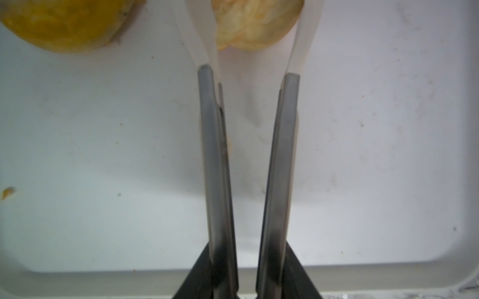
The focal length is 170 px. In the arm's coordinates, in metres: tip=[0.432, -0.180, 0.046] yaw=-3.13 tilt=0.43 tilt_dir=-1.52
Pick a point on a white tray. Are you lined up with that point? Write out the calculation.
White tray: at (103, 214)
Spot straight below the gripper: (245, 219)
Error right in the image ≈ -0.112 m
Error up in the image ≈ 0.003 m
Image right, in the arm's axes = (cos(yaw), sin(yaw)) = (cos(-3.13), sin(-3.13)) = (-1.000, -0.012)
Image up, in the arm's axes = (-sin(yaw), cos(yaw)) = (0.012, -1.000)
Move = error right · image right + error up · image up = -0.112 · (-1.000, -0.012) + 0.003 · (0.012, -1.000) = (0.112, -0.002) m
Target = tip + move = (0.432, -0.180) + (0.112, -0.002) = (0.544, -0.182) m
Length of the move = √(0.112² + (-0.002)²) = 0.112 m
Lined up (within 0.02 m)? 0.112 ≥ 0.02, so no
